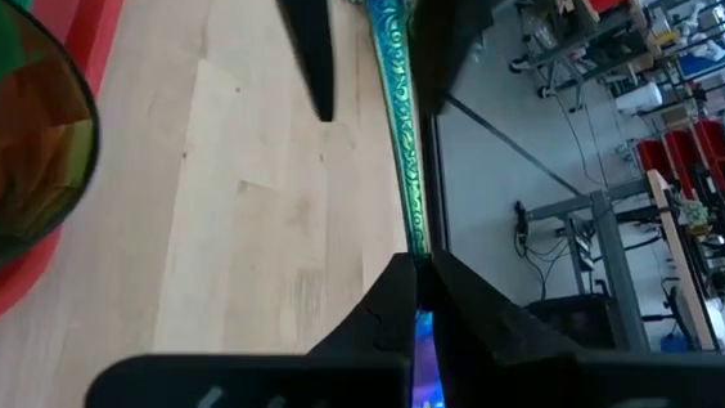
The picture puts the teal shaft at (415, 241) at a depth of 0.10 m.
Out of the surface at (424, 90) and the surface at (571, 50), closest to the camera is the surface at (424, 90).
Looking through the camera, the surface at (487, 220) is about 2.36 m away.
In camera coordinates, the surface at (169, 89) has a depth of 0.32 m.
From where the picture was taken, the surface at (622, 283) is about 2.36 m away.
In terms of distance to the camera, between the surface at (66, 234) and the surface at (653, 135) the larger belongs to the surface at (653, 135).
The Euclidean distance from the surface at (487, 220) to the teal shaft at (415, 241) measures 2.36 m.
